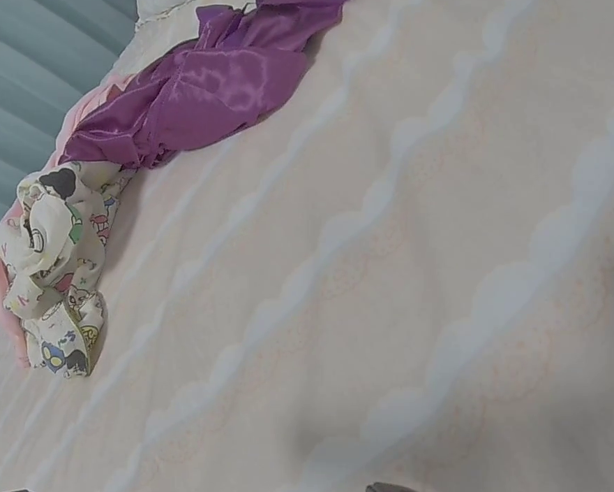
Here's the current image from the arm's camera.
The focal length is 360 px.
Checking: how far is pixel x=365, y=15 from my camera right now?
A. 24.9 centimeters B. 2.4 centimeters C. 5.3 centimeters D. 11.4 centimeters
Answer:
A
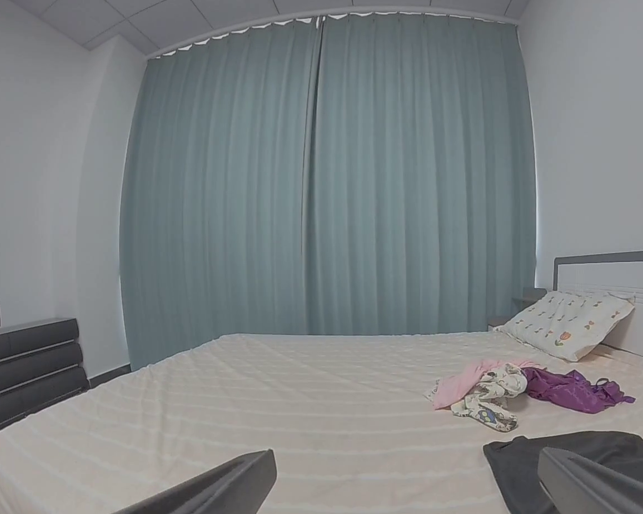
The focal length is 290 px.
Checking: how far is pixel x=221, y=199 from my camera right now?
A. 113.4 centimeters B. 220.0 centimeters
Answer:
B
